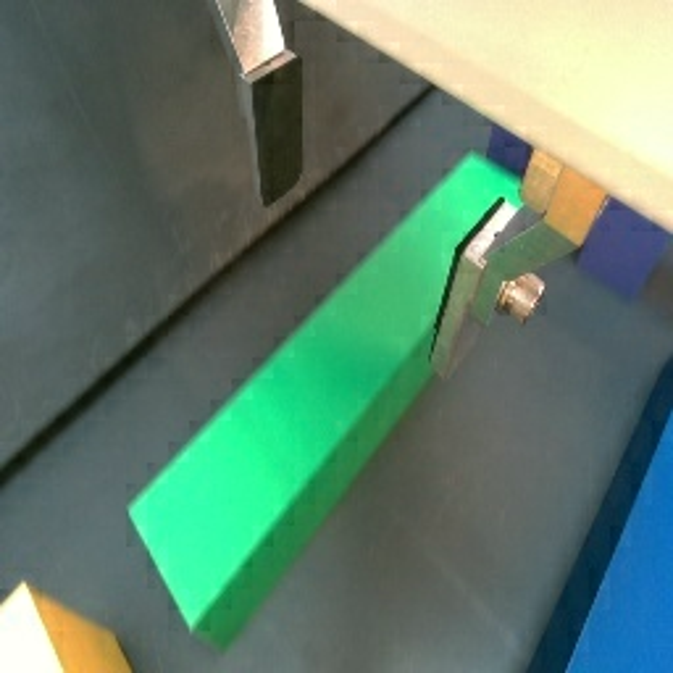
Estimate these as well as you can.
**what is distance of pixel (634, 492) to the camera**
about 13.2 centimetres

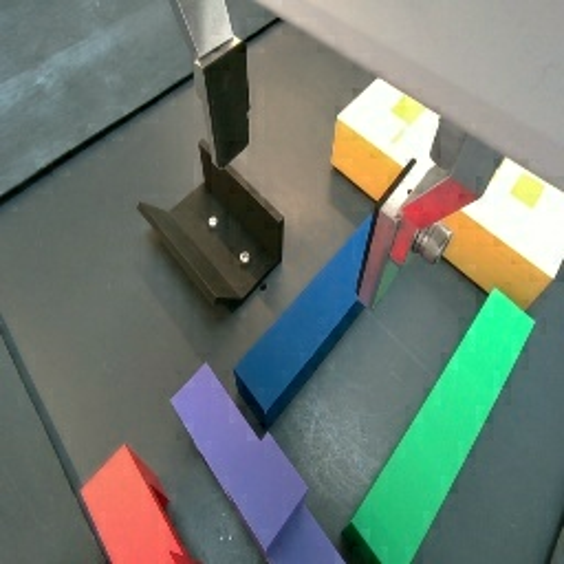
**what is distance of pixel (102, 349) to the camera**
about 31.3 centimetres

